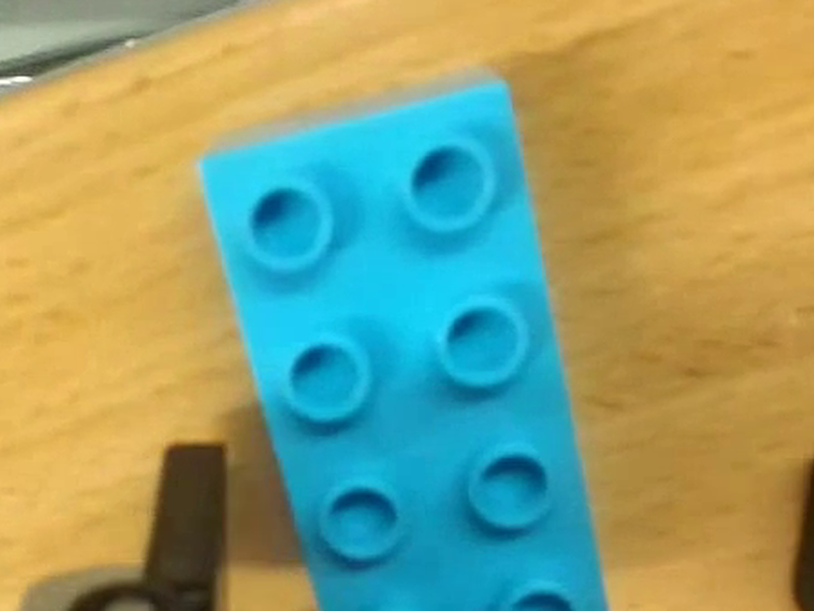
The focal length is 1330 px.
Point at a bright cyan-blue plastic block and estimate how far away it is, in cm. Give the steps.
Location: (373, 200)
Endpoints: (268, 423), (559, 362)
Apparent size = sqrt((559 - 268)**2 + (423 - 362)**2) = 297 px
True size ~ 3.4 cm
Distance from the camera = focal length * true size / apparent size = 1330 * 3.4 / 297 = 15.2 cm
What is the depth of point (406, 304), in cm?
14.8
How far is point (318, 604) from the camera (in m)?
0.160
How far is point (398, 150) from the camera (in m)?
0.143
